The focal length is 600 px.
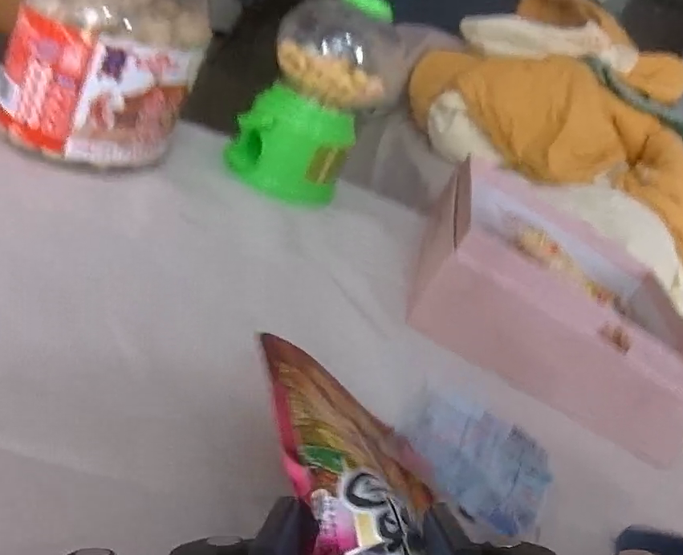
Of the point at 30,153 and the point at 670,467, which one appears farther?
the point at 670,467

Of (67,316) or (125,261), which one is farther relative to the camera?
(125,261)

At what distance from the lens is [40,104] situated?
0.961 ft

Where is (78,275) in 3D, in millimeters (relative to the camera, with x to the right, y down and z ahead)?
(-113, -4, 243)

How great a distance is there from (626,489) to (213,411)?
23.8cm

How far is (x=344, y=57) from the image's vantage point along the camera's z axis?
37.8 centimetres

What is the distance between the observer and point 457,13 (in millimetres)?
1501

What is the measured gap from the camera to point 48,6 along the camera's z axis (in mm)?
275

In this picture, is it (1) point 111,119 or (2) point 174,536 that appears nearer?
(2) point 174,536

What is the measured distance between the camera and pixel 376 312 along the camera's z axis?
0.334 m

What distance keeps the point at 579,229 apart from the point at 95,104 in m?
0.391

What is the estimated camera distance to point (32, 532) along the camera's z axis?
0.140 metres

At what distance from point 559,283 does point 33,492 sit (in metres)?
0.272

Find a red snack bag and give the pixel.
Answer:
[349, 451]

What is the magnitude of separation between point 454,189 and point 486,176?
0.077 m

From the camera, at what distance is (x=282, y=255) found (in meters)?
0.338

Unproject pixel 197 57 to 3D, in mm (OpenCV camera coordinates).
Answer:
(-85, -133, 336)

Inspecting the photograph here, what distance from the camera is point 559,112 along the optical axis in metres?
1.026
